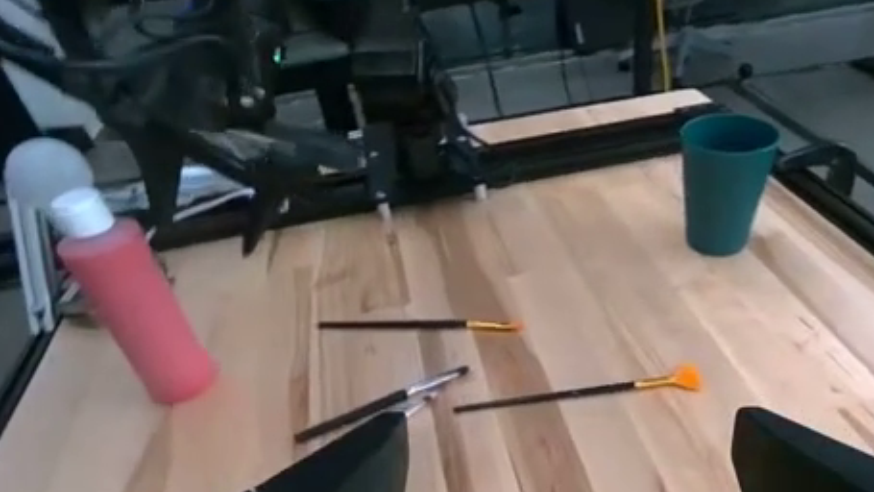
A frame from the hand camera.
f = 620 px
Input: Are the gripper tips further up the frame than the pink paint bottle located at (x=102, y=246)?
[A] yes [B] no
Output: B
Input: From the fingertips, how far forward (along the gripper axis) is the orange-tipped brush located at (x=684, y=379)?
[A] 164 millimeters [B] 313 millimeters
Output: B
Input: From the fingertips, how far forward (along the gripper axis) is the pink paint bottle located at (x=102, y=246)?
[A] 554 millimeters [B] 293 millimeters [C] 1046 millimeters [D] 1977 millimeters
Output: B
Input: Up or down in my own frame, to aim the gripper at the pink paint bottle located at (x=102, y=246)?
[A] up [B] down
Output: B
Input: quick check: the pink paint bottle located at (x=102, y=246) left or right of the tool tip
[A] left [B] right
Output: A
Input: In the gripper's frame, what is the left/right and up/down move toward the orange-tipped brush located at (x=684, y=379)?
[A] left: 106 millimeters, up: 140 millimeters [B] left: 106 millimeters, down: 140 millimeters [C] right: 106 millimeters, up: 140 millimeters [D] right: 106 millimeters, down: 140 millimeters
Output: D
